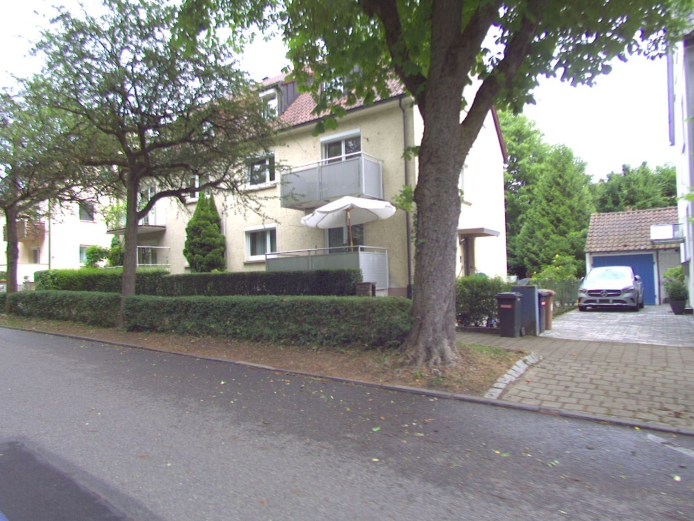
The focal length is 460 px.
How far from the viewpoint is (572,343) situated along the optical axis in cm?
895

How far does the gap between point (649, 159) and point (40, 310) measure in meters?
36.6

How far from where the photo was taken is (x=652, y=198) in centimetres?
3178

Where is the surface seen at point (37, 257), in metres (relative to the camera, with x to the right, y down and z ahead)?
(-21.47, -0.21, 31.27)

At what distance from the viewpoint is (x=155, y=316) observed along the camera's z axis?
11106mm

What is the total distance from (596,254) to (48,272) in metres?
27.6

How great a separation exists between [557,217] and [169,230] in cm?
1986

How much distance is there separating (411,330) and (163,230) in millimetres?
18537

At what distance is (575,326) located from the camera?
38.6 feet

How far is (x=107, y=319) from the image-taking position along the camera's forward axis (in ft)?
40.2

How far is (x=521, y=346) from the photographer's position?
8.48 m

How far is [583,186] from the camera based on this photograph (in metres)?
25.2

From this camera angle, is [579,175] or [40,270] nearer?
[579,175]

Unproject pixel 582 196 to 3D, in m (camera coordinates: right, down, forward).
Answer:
(12.50, -3.31, 24.82)

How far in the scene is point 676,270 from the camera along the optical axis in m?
16.3

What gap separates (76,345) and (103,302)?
194 cm

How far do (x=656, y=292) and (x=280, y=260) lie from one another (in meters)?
15.7

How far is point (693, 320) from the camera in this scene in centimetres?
1203

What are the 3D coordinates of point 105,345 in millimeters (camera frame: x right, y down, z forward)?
(-5567, 1906, 10428)

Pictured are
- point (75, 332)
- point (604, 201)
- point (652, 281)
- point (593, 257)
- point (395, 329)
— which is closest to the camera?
point (395, 329)

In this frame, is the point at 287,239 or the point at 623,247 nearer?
the point at 287,239

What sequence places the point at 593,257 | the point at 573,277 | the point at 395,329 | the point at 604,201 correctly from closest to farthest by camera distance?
the point at 395,329 → the point at 573,277 → the point at 593,257 → the point at 604,201

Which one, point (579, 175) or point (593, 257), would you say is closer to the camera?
point (593, 257)
